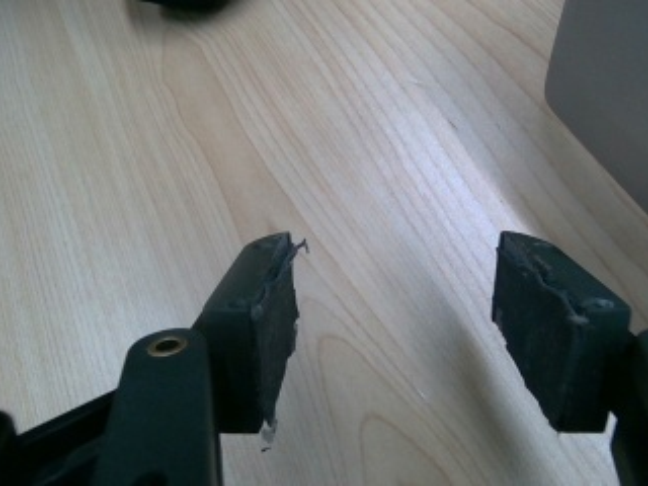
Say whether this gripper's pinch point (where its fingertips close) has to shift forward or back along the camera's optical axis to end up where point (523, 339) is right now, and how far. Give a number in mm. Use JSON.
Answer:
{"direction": "back", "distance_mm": 27}

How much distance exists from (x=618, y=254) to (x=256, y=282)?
0.122 meters

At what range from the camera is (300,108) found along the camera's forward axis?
7.39 inches

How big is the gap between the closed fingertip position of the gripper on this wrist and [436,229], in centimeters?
5.0

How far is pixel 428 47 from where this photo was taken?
183 mm

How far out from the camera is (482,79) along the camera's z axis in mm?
171

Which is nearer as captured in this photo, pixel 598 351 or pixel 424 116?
pixel 598 351

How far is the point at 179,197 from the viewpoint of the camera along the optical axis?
18.7 cm

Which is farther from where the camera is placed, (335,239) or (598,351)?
(335,239)

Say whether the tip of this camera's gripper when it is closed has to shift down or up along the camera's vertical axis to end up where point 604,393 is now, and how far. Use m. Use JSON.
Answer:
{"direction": "down", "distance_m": 0.018}

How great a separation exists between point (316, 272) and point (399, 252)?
31 mm

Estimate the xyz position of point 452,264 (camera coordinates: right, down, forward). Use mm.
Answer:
(44, 7, 149)

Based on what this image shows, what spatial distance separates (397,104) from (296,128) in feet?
0.140

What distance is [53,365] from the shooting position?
175 millimetres

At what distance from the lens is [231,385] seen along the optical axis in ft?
0.249

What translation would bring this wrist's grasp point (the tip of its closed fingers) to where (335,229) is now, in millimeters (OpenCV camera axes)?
(-14, -11, 53)

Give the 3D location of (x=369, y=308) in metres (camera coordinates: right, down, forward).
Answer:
(0.016, 0.023, 0.151)

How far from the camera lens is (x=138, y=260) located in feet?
0.595

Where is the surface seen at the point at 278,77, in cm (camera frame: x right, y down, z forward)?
(-2.0, -7.3, 19.7)

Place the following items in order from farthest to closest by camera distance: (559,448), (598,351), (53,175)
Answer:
(53,175) → (559,448) → (598,351)

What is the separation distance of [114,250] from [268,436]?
9.9 centimetres

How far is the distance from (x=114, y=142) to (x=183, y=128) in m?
0.034

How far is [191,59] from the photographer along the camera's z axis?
21.3 cm

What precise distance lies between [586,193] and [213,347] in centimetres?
13.5

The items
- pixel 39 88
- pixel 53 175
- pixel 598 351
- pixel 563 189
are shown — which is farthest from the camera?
pixel 39 88

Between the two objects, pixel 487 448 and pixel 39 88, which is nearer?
pixel 487 448

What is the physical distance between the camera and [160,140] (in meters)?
0.200
